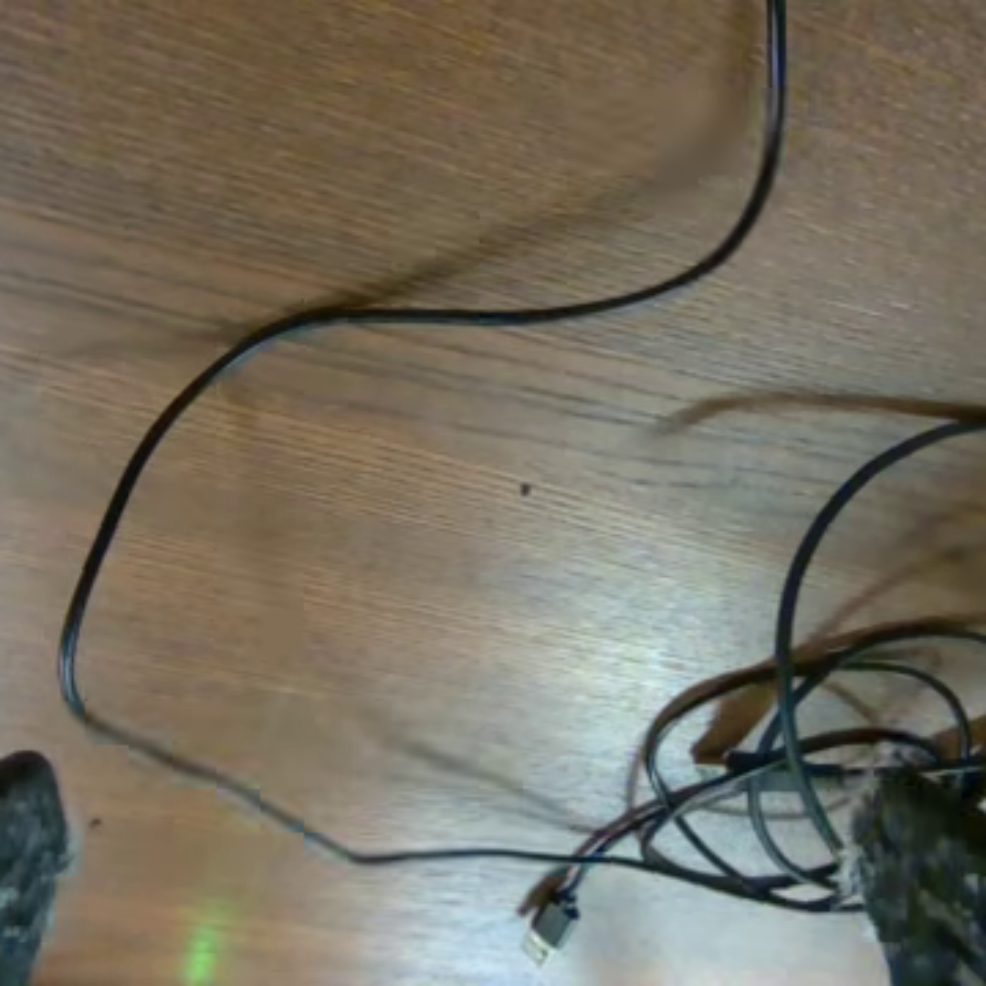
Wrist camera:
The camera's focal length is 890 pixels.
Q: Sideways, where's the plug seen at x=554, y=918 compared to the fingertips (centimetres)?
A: Maybe 2.9 centimetres to the right.
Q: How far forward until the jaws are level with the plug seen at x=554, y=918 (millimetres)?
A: Roughly 165 millimetres ahead of the tips.
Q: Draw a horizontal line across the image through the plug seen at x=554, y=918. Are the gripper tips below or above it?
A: In the image, the gripper tips are above the plug seen at x=554, y=918.
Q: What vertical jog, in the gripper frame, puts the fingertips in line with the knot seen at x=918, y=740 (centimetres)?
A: The TCP, moving up or down in the gripper frame to center on the knot seen at x=918, y=740, needs to go 14.7 centimetres down.
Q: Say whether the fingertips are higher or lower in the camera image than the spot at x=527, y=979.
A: The fingertips are higher in the camera image.
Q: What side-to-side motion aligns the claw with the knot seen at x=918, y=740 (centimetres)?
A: 15.7 centimetres to the right to line up with the knot seen at x=918, y=740.
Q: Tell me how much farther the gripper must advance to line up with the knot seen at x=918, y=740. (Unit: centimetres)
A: Something like 17.6 centimetres.
